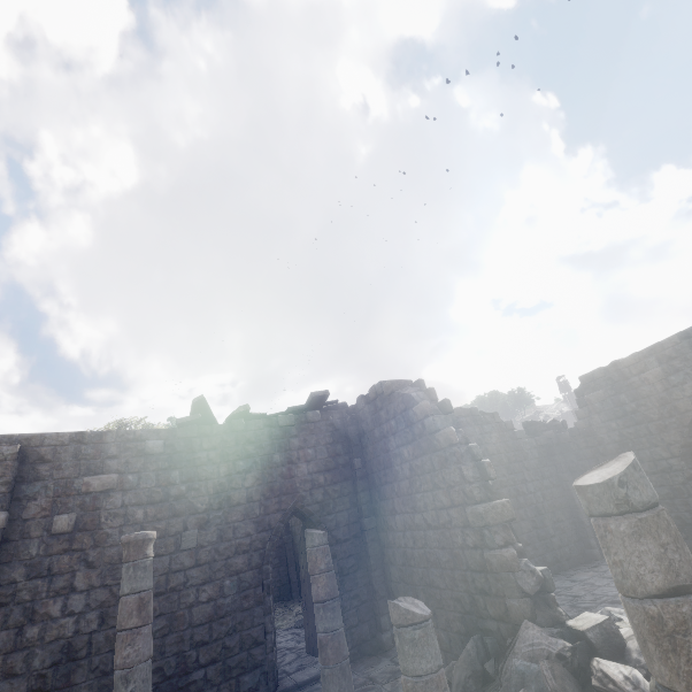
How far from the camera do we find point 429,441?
9.01 metres

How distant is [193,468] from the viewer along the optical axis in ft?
34.6

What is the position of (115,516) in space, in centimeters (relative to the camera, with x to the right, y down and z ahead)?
(-574, 430, 933)

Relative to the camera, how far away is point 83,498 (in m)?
9.25

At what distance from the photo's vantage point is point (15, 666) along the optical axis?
763 centimetres

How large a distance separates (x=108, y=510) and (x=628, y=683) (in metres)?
10.6

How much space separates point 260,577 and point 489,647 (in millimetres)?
5819

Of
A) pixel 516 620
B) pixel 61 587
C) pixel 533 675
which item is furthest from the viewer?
pixel 61 587

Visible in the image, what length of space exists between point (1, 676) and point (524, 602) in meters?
10.3

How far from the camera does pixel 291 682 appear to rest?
9.28 m

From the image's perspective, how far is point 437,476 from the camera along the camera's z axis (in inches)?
342

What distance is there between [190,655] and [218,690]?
1.01 meters

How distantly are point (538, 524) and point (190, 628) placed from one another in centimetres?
1241

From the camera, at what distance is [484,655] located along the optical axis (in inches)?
278

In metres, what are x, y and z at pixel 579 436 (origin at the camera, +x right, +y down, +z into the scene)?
(9.82, 3.86, 15.21)

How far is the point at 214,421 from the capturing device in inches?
468

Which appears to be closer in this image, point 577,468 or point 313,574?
point 313,574

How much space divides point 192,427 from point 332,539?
17.5ft

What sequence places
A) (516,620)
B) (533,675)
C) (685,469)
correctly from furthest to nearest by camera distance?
(685,469), (516,620), (533,675)

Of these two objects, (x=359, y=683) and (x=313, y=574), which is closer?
(x=313, y=574)

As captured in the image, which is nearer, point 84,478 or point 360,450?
point 84,478

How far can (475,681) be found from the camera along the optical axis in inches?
267

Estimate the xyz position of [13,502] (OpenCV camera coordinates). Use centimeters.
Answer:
(-768, 367, 869)
